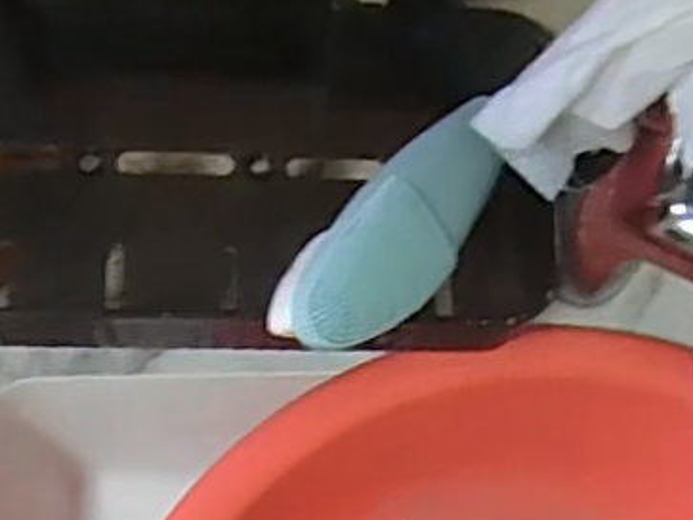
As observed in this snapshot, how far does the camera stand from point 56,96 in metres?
0.435

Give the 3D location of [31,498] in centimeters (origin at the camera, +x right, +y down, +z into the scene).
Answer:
(-14.8, 11.2, 51.1)

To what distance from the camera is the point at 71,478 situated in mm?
516

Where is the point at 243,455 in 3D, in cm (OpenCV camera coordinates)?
(-4.0, 7.6, 42.5)

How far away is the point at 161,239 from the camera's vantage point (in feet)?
1.541

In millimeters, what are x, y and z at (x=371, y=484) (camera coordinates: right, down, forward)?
(11, 102, 494)

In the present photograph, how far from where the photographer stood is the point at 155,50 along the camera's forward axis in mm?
444

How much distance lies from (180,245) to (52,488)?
5.45 inches

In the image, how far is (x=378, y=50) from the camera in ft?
1.330

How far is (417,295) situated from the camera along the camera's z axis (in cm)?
34.9

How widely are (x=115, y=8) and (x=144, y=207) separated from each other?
8.1 centimetres

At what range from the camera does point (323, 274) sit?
0.333 m

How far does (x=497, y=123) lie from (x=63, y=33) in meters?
0.190

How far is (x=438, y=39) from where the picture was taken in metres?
0.396

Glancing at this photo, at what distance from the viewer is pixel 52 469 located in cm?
51.5
